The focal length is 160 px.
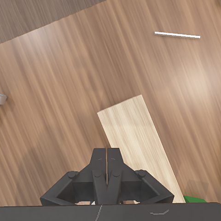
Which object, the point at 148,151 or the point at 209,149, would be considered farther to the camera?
the point at 209,149

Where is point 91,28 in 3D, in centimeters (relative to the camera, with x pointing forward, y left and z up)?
(20.4, 2.4, 10.4)

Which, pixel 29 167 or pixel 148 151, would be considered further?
pixel 29 167

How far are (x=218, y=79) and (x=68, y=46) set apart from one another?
19.6 cm

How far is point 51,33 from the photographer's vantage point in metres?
0.204

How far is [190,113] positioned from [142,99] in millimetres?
86

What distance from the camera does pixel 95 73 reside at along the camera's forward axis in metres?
0.207

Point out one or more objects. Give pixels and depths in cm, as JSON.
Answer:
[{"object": "block", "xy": [139, 141], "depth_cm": 16.6}]

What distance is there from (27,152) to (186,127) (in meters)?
0.209

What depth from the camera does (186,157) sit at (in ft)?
0.696

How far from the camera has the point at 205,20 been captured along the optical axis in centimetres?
20.6

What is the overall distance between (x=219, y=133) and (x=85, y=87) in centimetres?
18.3

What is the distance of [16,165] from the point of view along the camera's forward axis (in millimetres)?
210

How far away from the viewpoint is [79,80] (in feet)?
0.678

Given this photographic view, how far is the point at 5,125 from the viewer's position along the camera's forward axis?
0.207m

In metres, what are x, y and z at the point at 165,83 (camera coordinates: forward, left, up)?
(0.208, -0.070, 0.035)

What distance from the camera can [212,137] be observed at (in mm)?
212
